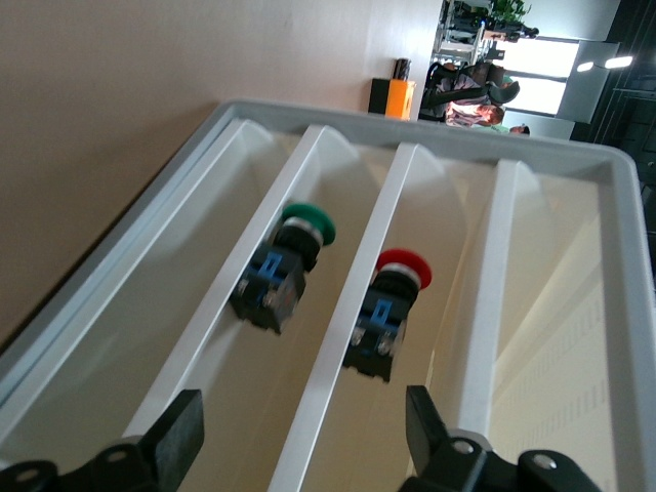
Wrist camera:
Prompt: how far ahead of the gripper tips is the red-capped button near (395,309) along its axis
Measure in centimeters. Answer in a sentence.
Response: Looking down the gripper's axis, the fingertips are behind the red-capped button near (395,309) by 7.0 centimeters.

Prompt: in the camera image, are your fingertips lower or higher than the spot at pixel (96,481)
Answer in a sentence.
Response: The fingertips are higher in the camera image.

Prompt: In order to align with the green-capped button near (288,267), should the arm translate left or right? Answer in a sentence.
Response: With respect to the fingers, the green-capped button near (288,267) is located on the left.

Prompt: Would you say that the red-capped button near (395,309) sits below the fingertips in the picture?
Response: No.

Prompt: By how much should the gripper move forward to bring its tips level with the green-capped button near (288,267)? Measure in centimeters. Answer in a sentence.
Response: For the fingertips to be even with the green-capped button near (288,267), the arm must advance 6.6 centimeters.

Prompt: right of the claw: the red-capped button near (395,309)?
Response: Yes.

